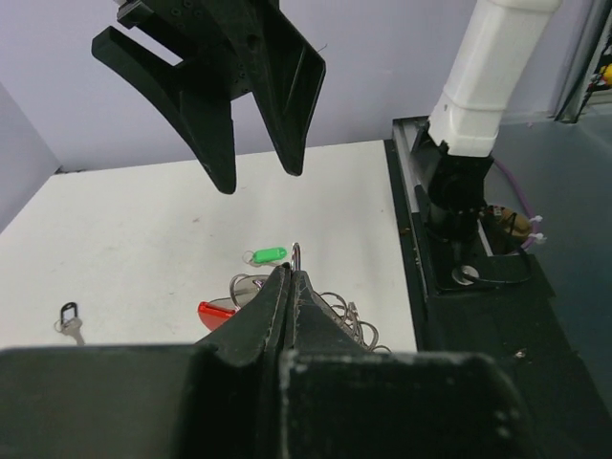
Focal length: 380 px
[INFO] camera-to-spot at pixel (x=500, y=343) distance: 0.39m.
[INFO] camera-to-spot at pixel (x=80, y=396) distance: 0.03m.
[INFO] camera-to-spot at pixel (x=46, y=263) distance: 0.60m.
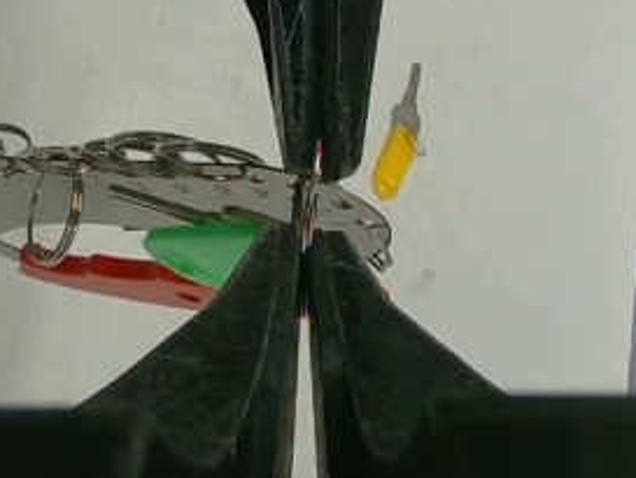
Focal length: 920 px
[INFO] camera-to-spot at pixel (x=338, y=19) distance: 0.14m.
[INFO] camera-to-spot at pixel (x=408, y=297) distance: 0.57m.
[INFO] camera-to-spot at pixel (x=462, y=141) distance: 0.61m.
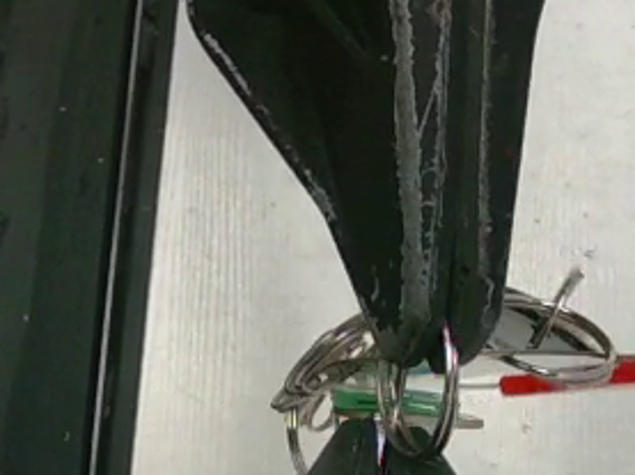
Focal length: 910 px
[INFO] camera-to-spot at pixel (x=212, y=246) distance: 0.47m.
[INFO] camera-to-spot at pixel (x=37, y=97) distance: 0.50m.
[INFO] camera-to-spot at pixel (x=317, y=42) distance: 0.14m.
